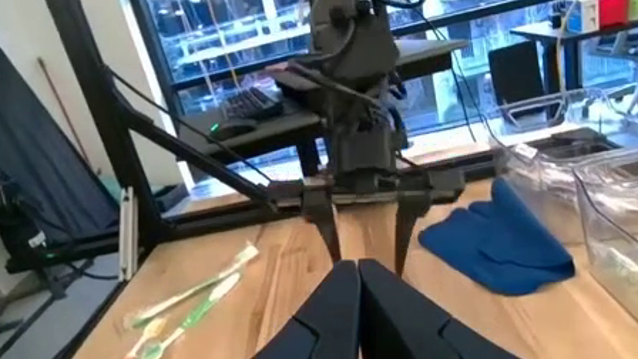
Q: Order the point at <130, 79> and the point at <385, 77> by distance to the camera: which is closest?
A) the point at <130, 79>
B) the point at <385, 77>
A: B) the point at <385, 77>
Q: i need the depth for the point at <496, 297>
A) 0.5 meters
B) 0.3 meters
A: A) 0.5 meters
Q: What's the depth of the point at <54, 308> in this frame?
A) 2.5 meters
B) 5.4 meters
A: A) 2.5 meters
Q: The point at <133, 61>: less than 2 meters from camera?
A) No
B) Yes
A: A) No
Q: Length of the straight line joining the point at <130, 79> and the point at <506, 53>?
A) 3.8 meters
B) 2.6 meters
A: B) 2.6 meters
